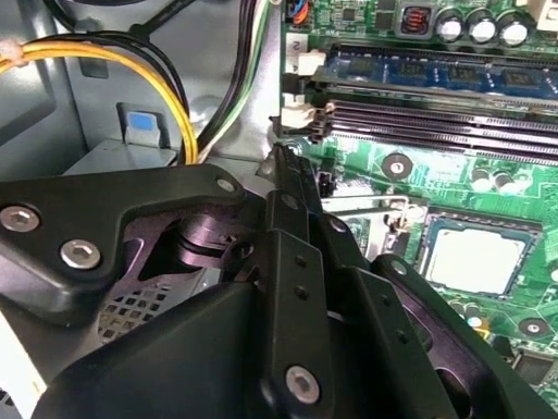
Point <521, 332> — depth?
1) 12 cm
2) 21 cm
2
Tell me the distance from the viewpoint to point <473, 274>.
1) 19 cm
2) 32 cm
3) 55 cm
1
Of point <448, 354> and point <309, 325>, which is a longer way from the camera?
1) point <448, 354>
2) point <309, 325>
1
Is it point <139, 335> or point <543, 202> that's farther from the camera?
1) point <543, 202>
2) point <139, 335>
1
Can you tell how far point <269, 369> is from the camera?
1) 4 cm
2) 6 cm
2
